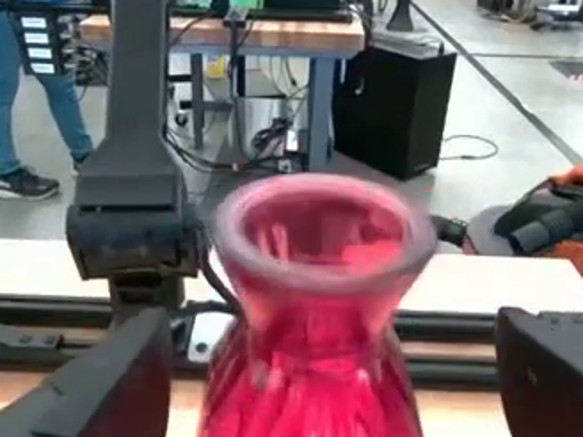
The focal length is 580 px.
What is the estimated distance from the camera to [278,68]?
3.383 metres

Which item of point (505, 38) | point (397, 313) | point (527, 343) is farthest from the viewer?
point (505, 38)

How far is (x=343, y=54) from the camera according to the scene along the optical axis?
1589 mm

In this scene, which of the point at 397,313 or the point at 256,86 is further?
the point at 256,86

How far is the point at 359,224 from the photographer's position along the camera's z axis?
101mm

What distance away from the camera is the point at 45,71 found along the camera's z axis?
1.737 metres

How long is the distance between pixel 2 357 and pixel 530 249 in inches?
41.35

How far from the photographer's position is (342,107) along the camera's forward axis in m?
2.807

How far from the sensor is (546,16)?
17.318 ft

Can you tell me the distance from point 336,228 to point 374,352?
0.023m

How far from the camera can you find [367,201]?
10.0 centimetres

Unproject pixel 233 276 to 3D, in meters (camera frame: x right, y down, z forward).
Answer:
(-0.009, 0.009, 0.091)

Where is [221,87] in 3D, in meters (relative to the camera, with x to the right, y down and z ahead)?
(-0.373, -0.687, 3.072)

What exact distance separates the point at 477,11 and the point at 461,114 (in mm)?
2792

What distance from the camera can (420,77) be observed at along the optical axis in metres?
2.442

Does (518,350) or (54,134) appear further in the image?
(54,134)

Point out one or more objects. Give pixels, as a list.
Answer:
- person [6,39]
- red ribbed glass vase [313,377]

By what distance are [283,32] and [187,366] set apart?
4.260 ft
